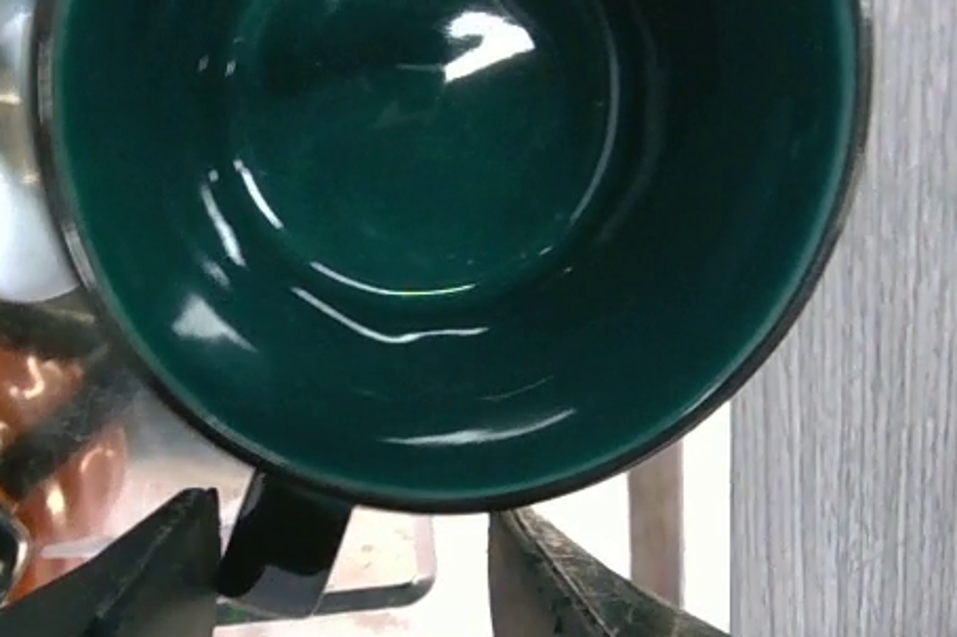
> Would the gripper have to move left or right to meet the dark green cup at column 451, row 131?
Right!
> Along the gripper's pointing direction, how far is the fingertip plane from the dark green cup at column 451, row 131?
Approx. 0.041 meters.
